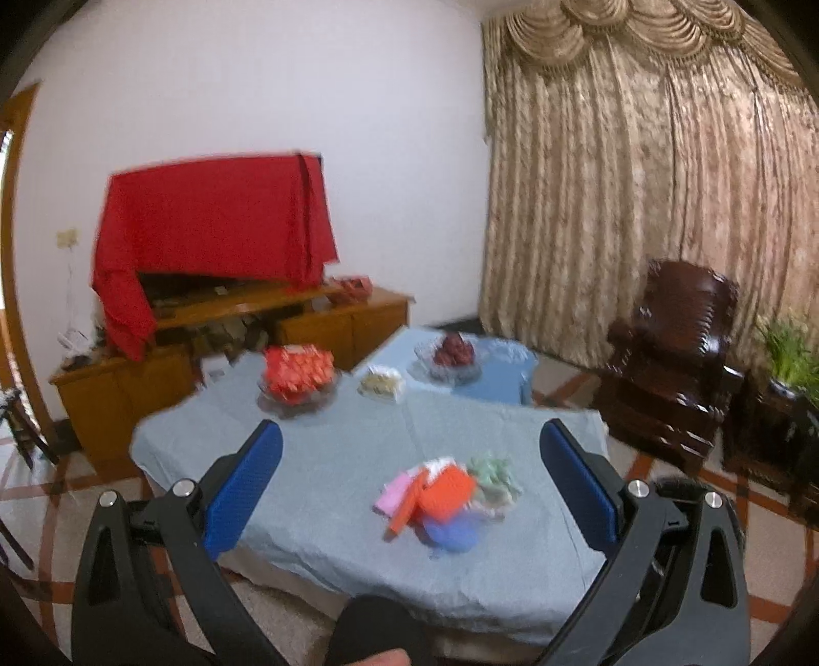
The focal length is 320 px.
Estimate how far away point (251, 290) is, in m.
1.44
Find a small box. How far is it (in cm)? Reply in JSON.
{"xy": [381, 382], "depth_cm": 96.0}
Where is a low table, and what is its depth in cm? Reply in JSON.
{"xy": [328, 475], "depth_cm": 65.0}
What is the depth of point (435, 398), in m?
0.97
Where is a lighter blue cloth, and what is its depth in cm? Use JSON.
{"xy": [505, 377], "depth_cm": 112.8}
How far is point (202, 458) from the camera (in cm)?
63.9
